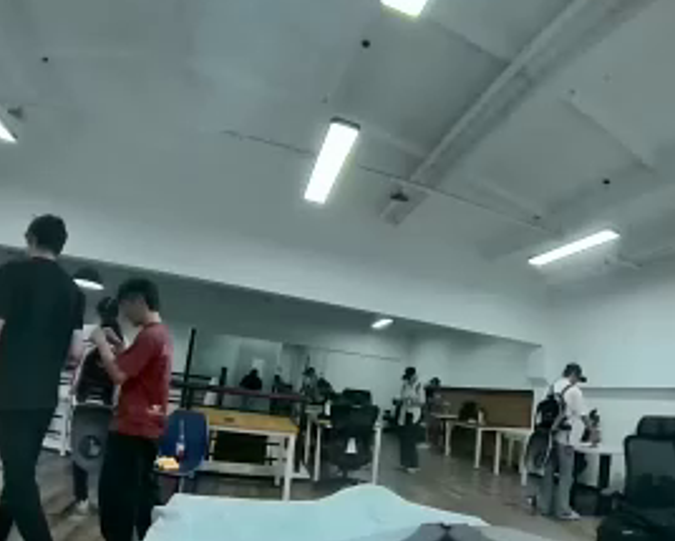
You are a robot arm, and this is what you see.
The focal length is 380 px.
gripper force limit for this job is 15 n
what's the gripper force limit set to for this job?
the gripper force limit is 15 n.
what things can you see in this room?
people, tables, office chairs, ceiling lights, a backpack, pale blue cloth-like material
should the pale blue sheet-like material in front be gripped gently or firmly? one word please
gently
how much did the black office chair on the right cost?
i can't tell the chair's price from a photo.
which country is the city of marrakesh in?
morocco
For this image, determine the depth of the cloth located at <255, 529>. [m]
0.89 m.
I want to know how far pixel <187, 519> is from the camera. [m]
0.89 m.
